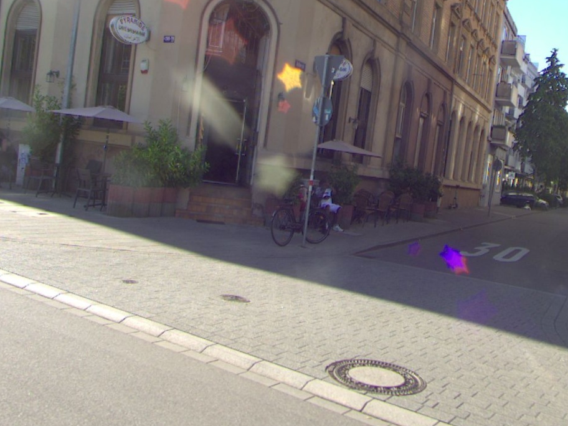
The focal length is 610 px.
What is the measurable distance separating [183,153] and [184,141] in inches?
17.0

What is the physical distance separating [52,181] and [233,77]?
5.16 metres

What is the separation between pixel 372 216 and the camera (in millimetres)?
20522

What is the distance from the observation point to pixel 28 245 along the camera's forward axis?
9035 mm

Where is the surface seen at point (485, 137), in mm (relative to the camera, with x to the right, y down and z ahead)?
(12847, -4592, 37819)

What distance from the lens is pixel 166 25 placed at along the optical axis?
1423 centimetres

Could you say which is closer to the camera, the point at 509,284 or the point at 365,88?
the point at 509,284

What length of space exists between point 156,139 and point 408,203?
9.59 m

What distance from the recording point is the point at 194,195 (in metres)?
14.4

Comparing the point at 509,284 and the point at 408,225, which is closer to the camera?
the point at 509,284

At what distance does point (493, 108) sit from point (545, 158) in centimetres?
2230

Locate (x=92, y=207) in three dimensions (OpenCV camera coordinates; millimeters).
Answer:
(-3996, -140, 13475)

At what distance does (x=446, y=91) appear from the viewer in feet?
90.7

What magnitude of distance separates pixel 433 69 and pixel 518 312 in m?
18.8

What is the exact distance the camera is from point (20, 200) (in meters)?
13.8

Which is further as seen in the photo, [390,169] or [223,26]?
[390,169]

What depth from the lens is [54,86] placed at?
55.0 ft

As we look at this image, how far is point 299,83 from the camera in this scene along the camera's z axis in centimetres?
1492

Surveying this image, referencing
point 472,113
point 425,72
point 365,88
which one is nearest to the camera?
point 365,88

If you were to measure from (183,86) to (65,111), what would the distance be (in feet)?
12.3

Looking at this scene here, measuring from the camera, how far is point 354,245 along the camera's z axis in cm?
1365

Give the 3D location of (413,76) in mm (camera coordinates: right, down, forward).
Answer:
(4855, -4919, 22441)

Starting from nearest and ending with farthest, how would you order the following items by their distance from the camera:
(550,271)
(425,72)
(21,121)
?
(550,271)
(21,121)
(425,72)
